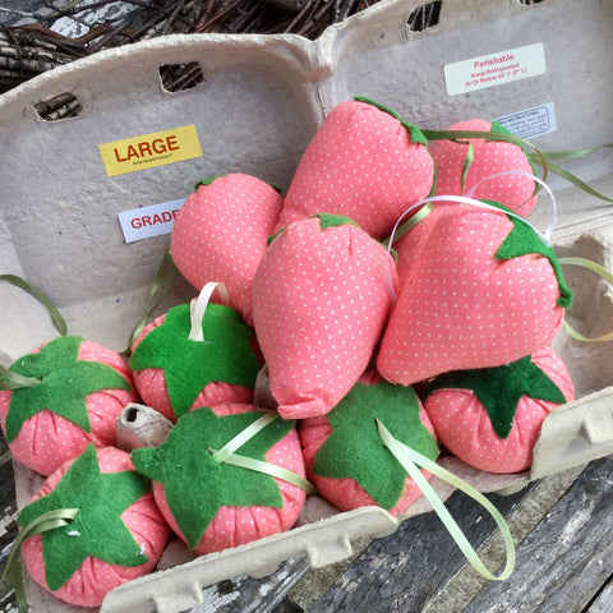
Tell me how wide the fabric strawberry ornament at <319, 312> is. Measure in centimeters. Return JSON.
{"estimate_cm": 4.3}
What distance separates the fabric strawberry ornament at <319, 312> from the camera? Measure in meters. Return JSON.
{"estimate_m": 0.311}
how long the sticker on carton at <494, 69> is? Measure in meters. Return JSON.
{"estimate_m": 0.045}
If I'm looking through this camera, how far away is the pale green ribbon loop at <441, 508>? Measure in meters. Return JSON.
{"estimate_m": 0.326}
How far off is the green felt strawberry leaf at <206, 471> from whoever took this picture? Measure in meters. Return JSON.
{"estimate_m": 0.316}
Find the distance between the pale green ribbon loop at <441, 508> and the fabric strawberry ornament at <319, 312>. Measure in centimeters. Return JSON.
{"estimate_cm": 8.0}
